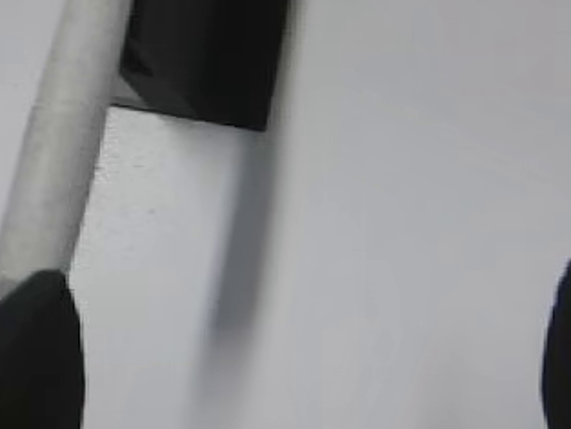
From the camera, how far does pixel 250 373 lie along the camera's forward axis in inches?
14.69

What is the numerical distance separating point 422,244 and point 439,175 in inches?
1.19

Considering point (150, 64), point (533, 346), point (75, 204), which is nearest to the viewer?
point (75, 204)

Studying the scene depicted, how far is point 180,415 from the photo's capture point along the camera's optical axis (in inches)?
14.69

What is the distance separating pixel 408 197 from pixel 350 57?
6.6 cm

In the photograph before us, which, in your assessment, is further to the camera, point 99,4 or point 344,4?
point 344,4

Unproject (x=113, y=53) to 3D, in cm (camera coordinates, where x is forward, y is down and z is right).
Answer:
(24.9, -4.5, -4.8)

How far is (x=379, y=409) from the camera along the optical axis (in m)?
0.370

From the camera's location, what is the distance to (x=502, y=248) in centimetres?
37.2

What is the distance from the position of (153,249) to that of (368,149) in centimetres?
10.0

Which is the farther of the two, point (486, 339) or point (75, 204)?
point (486, 339)

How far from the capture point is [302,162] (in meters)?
0.379

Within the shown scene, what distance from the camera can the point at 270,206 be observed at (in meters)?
0.378

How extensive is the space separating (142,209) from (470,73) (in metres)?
0.152

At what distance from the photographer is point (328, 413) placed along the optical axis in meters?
0.371

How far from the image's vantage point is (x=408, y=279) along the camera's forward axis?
37.3cm

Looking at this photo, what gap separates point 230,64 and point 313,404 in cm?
14.6

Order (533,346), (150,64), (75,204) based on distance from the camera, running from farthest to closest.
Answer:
(533,346) → (150,64) → (75,204)

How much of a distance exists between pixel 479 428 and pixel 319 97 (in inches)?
5.98

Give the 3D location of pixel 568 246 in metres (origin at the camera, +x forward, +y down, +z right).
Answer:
(0.371, 0.013, 0.118)

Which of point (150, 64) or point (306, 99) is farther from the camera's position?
point (306, 99)

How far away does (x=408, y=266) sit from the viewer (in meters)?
0.374

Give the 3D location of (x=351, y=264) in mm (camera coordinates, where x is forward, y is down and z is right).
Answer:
(375, 21, 28)
